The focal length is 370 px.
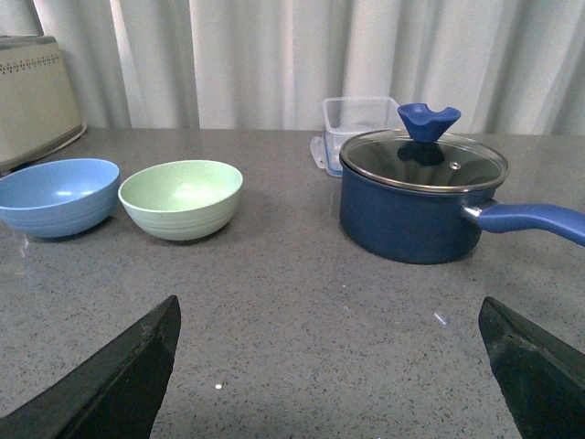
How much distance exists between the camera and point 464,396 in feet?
0.80

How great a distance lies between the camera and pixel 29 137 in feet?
1.94

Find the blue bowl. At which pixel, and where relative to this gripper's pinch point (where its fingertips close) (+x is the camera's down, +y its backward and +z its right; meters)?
[56, 196], offset (-0.057, -0.354, -0.306)

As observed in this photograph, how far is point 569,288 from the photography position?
33.8 cm

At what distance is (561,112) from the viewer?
2.460 feet

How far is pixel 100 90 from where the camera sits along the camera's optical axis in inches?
29.78

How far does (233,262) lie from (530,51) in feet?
2.34

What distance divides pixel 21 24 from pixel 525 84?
3.191 ft

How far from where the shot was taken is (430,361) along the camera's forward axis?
26.7 cm

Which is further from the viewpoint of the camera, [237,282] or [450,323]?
[237,282]

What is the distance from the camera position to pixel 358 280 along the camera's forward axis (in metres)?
0.35

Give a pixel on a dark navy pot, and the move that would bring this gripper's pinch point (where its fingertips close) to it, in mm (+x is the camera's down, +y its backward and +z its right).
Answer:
[420,196], offset (-47, -220, 105)

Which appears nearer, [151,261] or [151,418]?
[151,418]

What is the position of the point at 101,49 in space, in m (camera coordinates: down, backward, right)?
(-0.347, -0.719, -0.383)

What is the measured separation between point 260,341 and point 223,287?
7.5 cm

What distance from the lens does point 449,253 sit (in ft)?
1.19

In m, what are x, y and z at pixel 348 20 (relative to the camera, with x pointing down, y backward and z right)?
(-0.377, -0.670, 0.103)

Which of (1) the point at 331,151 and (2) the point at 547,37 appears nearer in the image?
(1) the point at 331,151

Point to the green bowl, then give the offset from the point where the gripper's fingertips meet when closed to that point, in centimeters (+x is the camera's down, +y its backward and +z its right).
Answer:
(182, 197), offset (-5.6, -36.1, -14.8)

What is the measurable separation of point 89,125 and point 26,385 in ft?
2.21
